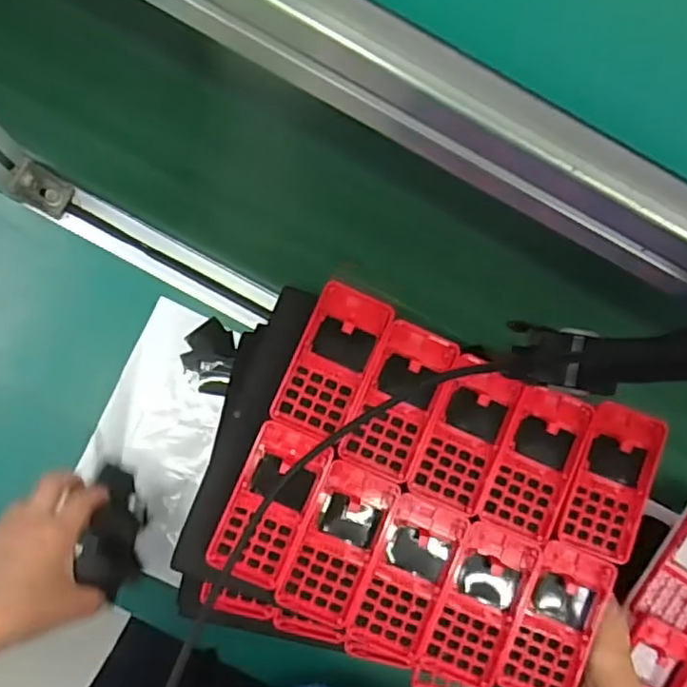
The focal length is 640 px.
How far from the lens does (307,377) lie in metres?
0.530

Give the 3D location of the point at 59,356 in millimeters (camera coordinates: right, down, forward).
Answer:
(-287, 13, 644)

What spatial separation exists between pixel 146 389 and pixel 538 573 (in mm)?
399

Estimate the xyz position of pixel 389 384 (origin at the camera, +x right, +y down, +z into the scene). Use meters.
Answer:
(0.040, 0.036, 0.554)

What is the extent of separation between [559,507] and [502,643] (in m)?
0.118

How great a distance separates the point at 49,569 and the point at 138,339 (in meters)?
0.265

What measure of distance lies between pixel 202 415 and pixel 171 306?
11.4 centimetres

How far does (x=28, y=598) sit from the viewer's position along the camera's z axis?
412 millimetres

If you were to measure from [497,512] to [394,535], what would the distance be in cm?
8.9

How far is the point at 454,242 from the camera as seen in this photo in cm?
70.9

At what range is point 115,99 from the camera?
2.207 ft

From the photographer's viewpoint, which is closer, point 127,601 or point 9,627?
point 9,627

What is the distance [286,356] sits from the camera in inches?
20.74

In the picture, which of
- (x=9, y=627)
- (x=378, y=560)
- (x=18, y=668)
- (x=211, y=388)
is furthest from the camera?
(x=18, y=668)

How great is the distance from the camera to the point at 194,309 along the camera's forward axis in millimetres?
649

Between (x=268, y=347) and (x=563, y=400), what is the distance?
0.833 feet

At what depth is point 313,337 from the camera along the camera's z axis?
0.532 meters

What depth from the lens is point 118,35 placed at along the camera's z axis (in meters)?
0.658

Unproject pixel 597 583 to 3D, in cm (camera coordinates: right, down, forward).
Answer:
(20.8, 19.7, 52.8)

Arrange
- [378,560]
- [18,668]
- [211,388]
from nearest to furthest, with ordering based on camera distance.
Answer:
[378,560]
[211,388]
[18,668]

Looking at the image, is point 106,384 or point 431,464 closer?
point 431,464

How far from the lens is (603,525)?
539mm

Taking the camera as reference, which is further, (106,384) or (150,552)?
(106,384)
